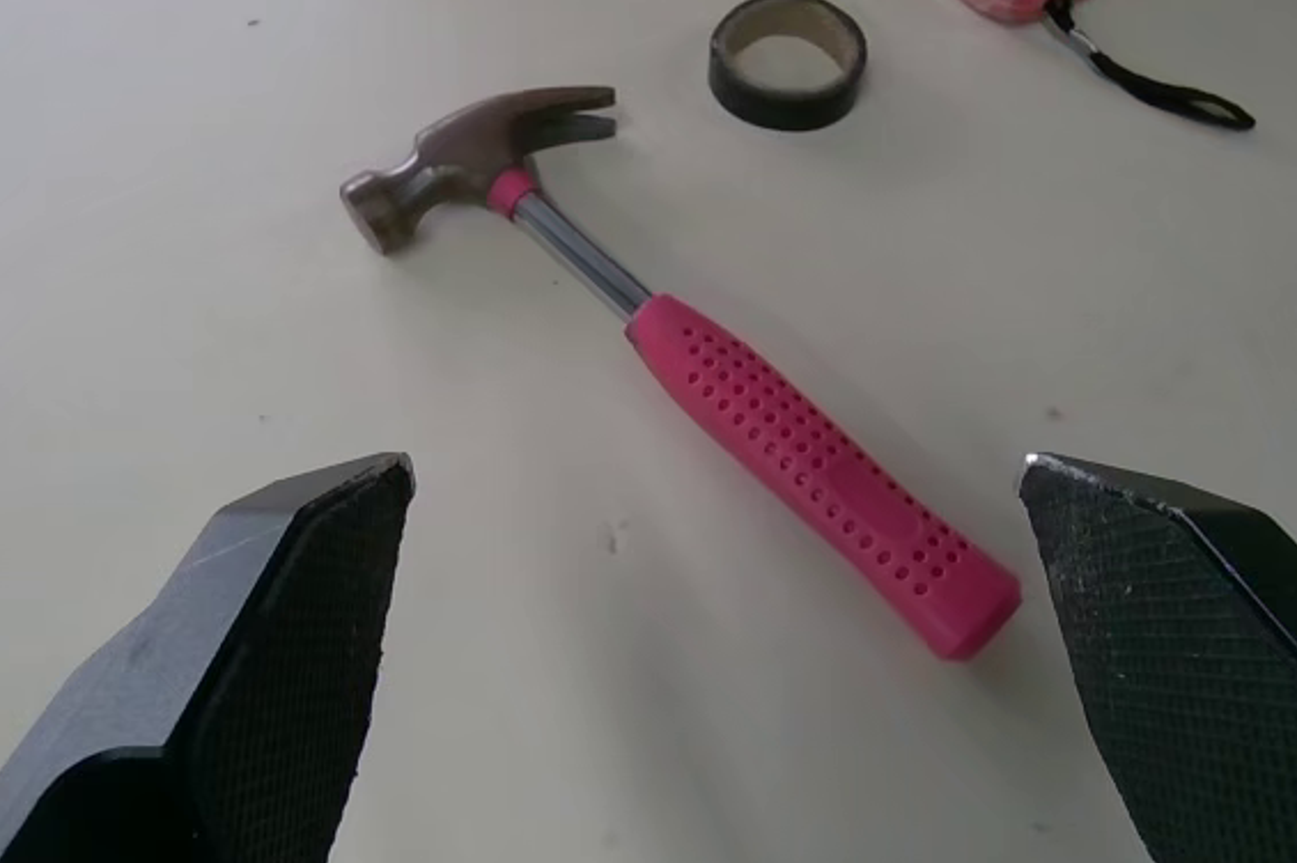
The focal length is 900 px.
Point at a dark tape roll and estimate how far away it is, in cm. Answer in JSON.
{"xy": [800, 14], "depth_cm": 25.4}
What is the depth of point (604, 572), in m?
0.189
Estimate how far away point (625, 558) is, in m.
0.191
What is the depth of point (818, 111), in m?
0.239
